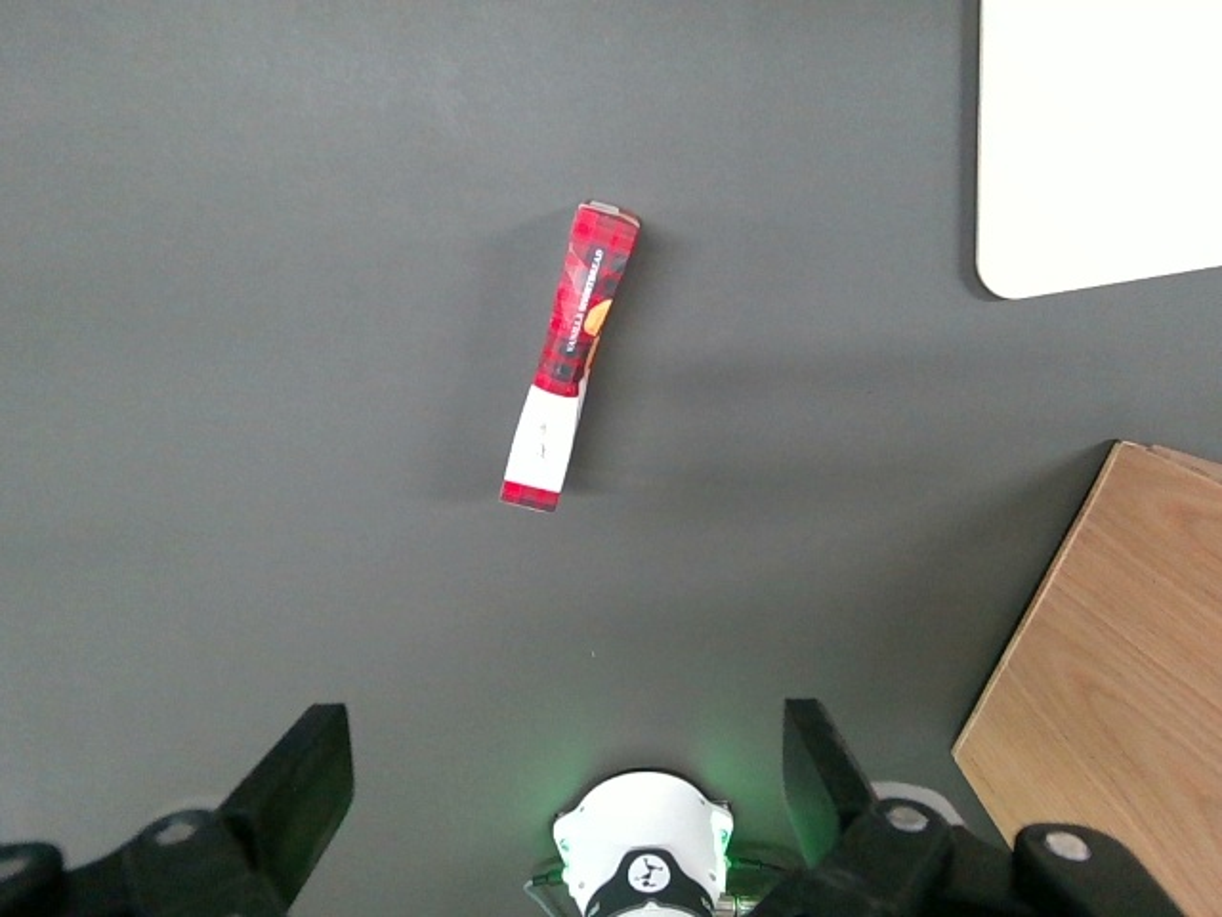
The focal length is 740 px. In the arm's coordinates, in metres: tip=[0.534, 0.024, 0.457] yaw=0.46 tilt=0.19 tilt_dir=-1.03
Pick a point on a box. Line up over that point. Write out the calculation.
Box: pixel (569, 362)
Where the gripper would land: (586, 349)
Error right in the picture ≈ -0.012 m
Error up in the picture ≈ -0.009 m
Picture right, in the arm's axes = (cos(yaw), sin(yaw)) = (cos(0.46), sin(0.46)) = (0.896, 0.444)
Picture up, in the arm's axes = (-sin(yaw), cos(yaw)) = (-0.444, 0.896)
Move = error right * picture right + error up * picture up = -0.012 * (0.896, 0.444) + (-0.009) * (-0.444, 0.896) = (-0.007, -0.013) m
Goal = tip + move = (0.534, 0.024) + (-0.007, -0.013) = (0.527, 0.011) m
Distance to move = sqrt((-0.007)^2 + (-0.013)^2) = 0.015 m
Already lined up (within 0.02 m)? 0.015 < 0.02, so yes
